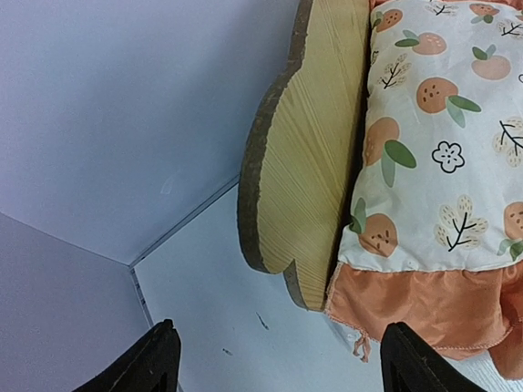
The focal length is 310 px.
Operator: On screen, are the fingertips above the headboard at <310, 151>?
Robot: No.
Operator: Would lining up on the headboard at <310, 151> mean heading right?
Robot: yes
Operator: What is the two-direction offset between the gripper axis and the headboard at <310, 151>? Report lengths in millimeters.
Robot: You'd move 14 mm to the right and 33 mm up.
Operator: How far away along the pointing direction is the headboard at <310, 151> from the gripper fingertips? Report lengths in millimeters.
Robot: The headboard at <310, 151>: 90 mm.
